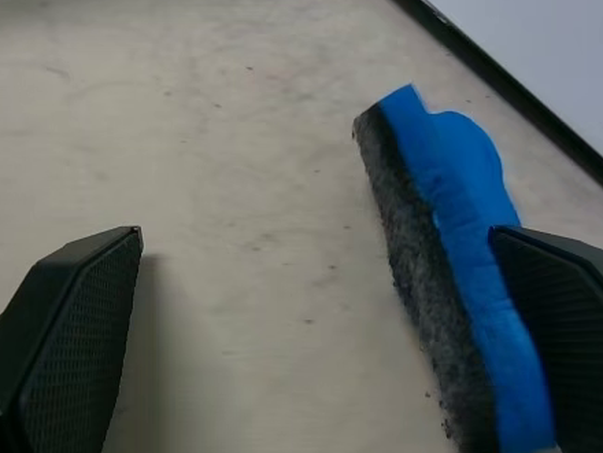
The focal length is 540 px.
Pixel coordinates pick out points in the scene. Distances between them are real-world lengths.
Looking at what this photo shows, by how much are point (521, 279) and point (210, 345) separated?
5.5 cm

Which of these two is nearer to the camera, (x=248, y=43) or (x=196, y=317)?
(x=196, y=317)

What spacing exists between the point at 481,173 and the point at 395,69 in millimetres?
61

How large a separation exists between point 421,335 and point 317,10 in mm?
108

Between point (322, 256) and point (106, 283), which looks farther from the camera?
point (322, 256)

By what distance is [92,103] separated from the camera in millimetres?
126

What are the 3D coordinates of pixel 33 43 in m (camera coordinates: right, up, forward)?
(-0.070, 0.048, 0.133)

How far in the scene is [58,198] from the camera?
11.0cm

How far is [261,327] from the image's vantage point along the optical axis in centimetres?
10.4

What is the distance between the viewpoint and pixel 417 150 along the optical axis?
0.11 m

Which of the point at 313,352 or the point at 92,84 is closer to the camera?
the point at 313,352

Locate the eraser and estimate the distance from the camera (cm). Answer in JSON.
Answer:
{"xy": [450, 258], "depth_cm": 9.9}

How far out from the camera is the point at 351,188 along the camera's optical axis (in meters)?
0.13

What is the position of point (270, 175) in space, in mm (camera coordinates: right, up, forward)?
(-7, 12, 125)

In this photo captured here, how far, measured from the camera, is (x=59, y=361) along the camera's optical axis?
65mm

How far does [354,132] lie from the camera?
12.6cm

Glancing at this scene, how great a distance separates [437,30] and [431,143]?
0.249ft

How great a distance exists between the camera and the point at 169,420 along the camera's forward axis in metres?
0.09
